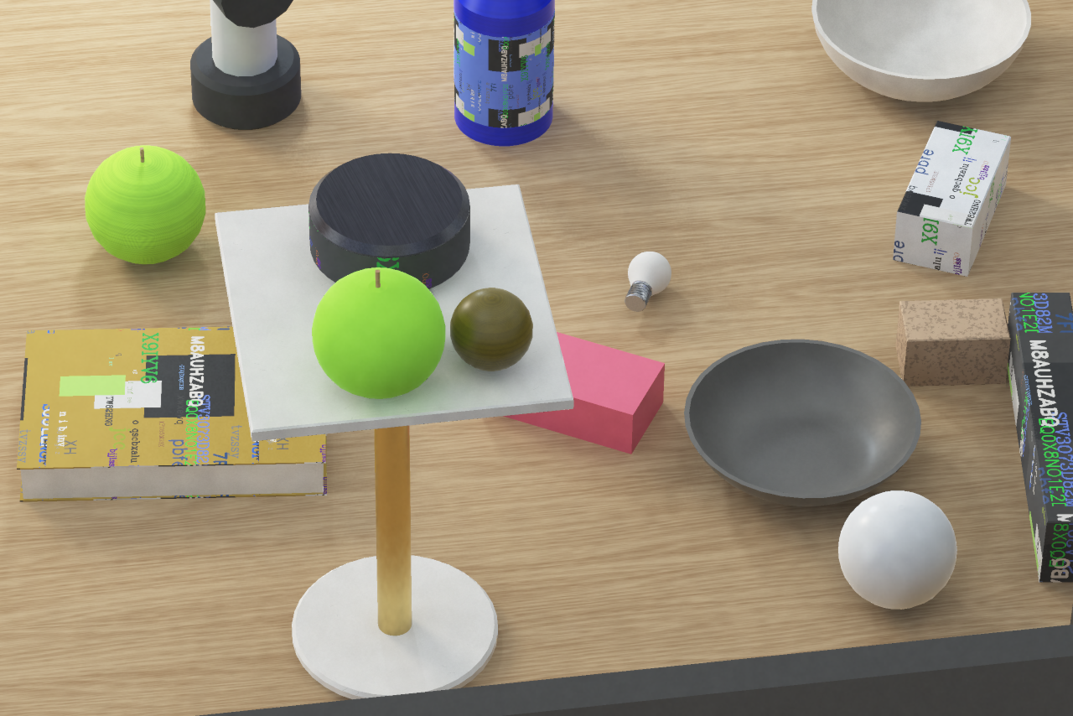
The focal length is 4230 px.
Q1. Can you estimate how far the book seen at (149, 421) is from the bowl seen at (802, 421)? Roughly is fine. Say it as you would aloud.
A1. Thirty-nine centimetres.

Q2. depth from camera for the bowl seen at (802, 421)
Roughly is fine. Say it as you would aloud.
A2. Two hundred fifty-one centimetres.

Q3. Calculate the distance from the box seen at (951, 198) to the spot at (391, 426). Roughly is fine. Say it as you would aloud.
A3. Fifty-eight centimetres.

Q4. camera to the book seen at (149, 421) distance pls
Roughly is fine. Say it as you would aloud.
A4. Two hundred forty-seven centimetres.

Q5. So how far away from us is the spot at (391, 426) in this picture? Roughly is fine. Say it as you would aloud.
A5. Two hundred fifteen centimetres.

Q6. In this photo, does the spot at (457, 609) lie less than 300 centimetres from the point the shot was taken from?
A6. Yes.

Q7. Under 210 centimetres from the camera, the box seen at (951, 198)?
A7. No.

